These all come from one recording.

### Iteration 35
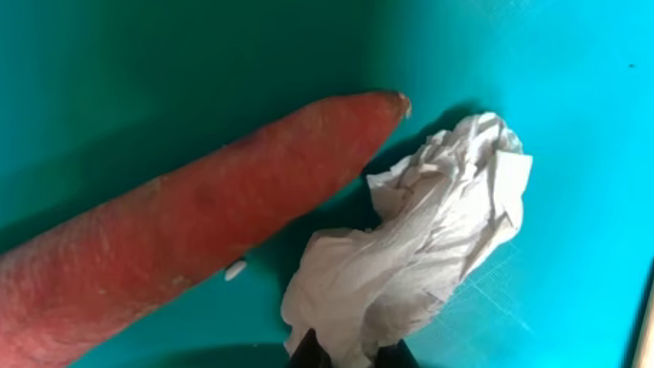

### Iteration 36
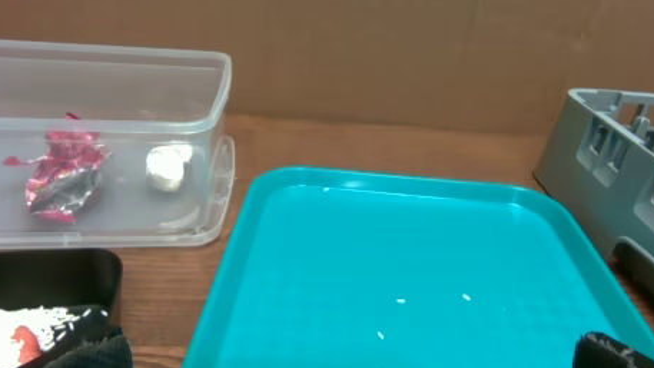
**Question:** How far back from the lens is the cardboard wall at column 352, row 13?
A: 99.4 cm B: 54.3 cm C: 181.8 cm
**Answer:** B: 54.3 cm

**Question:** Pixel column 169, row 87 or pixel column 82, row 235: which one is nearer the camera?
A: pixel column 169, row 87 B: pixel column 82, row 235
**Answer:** B: pixel column 82, row 235

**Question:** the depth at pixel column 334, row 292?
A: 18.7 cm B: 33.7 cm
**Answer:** B: 33.7 cm

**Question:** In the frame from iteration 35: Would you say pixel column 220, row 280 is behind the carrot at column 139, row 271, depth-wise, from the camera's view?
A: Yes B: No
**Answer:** A: Yes

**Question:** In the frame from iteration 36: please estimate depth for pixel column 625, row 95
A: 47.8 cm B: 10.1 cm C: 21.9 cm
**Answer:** A: 47.8 cm

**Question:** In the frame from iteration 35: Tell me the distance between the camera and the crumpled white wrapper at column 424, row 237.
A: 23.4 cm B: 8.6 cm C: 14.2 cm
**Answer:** B: 8.6 cm

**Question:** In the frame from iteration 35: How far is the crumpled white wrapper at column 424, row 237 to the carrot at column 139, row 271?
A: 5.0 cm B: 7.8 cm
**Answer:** A: 5.0 cm

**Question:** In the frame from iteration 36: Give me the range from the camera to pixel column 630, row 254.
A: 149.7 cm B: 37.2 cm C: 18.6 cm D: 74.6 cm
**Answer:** B: 37.2 cm

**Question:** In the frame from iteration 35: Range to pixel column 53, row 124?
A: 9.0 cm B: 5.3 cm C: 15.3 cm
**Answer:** A: 9.0 cm

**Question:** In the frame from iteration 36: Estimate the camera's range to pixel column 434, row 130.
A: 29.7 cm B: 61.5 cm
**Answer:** B: 61.5 cm

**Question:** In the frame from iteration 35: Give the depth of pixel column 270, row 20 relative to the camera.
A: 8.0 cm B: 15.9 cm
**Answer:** A: 8.0 cm

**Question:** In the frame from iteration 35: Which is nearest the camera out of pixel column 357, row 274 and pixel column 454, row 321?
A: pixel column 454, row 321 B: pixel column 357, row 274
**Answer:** B: pixel column 357, row 274

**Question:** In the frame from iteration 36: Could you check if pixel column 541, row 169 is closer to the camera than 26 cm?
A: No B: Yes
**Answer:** A: No

